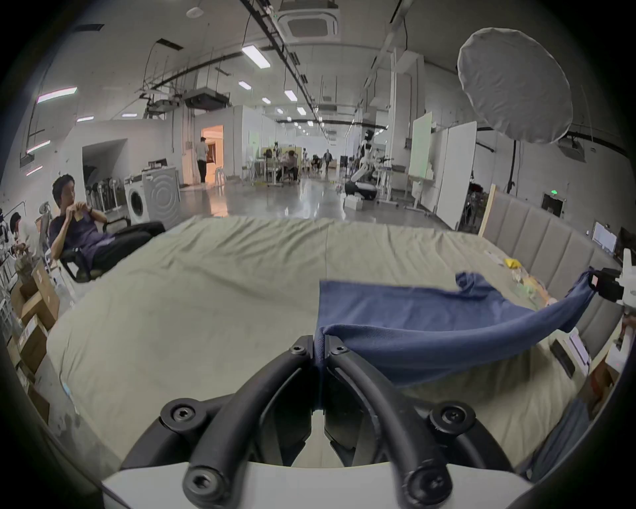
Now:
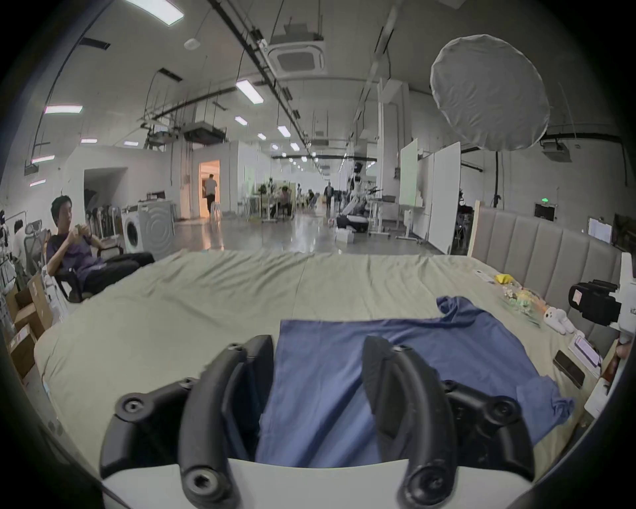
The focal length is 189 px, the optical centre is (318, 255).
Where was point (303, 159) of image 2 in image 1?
[309, 124]
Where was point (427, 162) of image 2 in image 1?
[440, 136]
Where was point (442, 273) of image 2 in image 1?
[457, 250]
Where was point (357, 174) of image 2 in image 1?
[367, 142]
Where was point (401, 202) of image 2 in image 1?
[411, 173]
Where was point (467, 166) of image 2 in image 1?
[479, 144]
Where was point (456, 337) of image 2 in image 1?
[473, 308]
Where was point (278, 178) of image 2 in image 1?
[283, 142]
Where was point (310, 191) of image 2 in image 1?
[315, 155]
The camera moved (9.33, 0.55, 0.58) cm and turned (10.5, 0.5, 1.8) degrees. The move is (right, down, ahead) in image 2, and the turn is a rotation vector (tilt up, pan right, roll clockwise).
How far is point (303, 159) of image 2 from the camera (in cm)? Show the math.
Same point in image 1: (309, 124)
Lens distortion: too large to triangulate
Depth by eye ≈ 690.2 cm
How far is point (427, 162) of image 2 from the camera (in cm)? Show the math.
Same point in image 1: (440, 136)
Lens distortion: too large to triangulate
Depth by eye ≈ 309.2 cm
